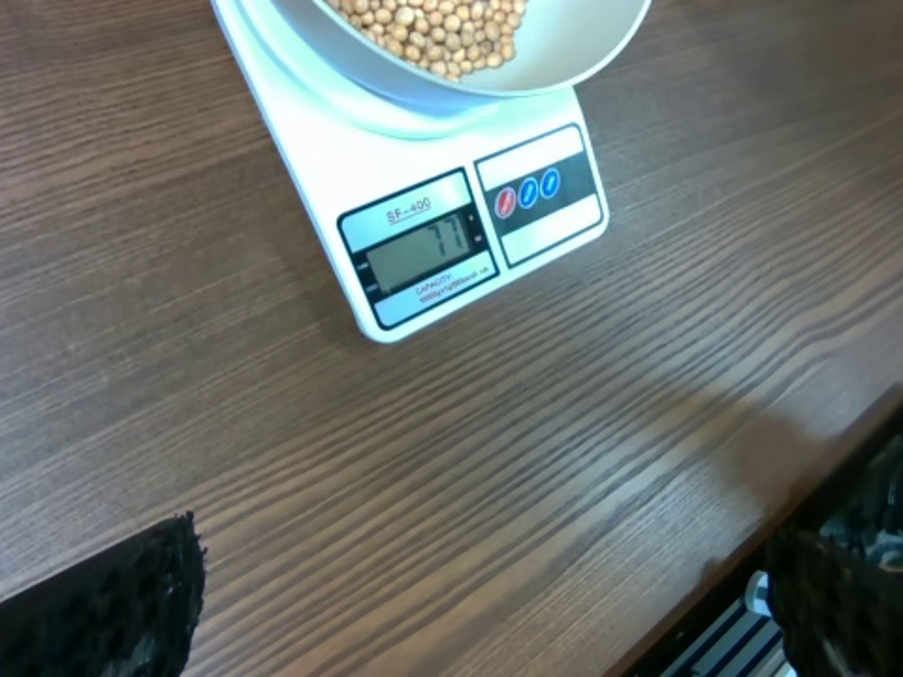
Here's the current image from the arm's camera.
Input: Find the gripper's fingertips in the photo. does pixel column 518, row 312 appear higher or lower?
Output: higher
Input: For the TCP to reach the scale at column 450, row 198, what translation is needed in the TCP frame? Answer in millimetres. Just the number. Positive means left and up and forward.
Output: 22, 7, 213
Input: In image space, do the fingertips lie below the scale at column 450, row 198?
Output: yes
